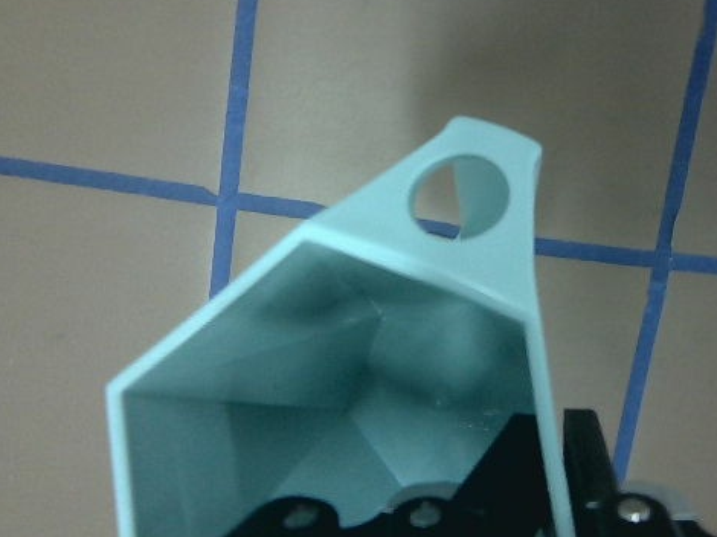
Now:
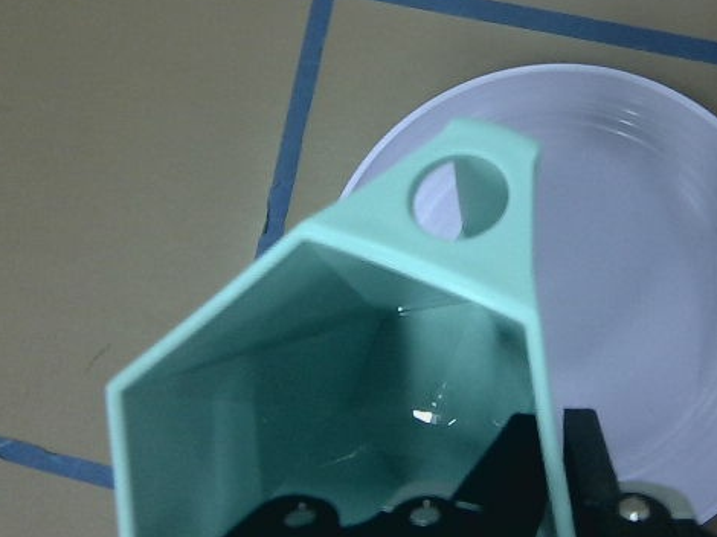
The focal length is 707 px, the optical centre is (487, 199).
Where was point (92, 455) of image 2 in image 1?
[557, 235]
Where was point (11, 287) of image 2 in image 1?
[476, 100]
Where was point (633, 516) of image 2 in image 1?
on the gripper
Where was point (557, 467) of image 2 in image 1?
on the gripper
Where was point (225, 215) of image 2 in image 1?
[668, 23]
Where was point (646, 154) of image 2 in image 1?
out of view
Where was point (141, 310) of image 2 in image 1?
[596, 110]
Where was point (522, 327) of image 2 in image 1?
moved
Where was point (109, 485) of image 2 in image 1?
[572, 258]
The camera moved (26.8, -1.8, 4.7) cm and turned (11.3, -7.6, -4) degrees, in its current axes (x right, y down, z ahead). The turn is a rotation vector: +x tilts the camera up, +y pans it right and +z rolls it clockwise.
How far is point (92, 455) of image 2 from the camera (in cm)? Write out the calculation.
Match in image 1: (557, 235)
Lens distortion: small
Without the rotation = (557, 235) rotated by (-11.3, 7.6, 4) degrees = (650, 389)
Disparity in x = 650 - 92 = 558 px
Pixels from centre = 650 - 487 = 163 px
Depth = (focal length × move right - pixels from centre × move ahead) / disparity = (707 × 26.8 - 163 × 4.7) / 558 = (18947.6 - 766.1) / 558 = 18181.5 / 558 = 32.6 cm
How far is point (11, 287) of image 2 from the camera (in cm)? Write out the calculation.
Match in image 1: (476, 100)
Lens distortion: small
Without the rotation = (476, 100) rotated by (-11.3, 7.6, 4) degrees = (572, 243)
Disparity in x = 572 - 11 = 561 px
Pixels from centre = 572 - 487 = 85 px
Depth = (focal length × move right - pixels from centre × move ahead) / disparity = (707 × 26.8 - 85 × 4.7) / 561 = (18947.6 - 399.5) / 561 = 18548.1 / 561 = 33.1 cm
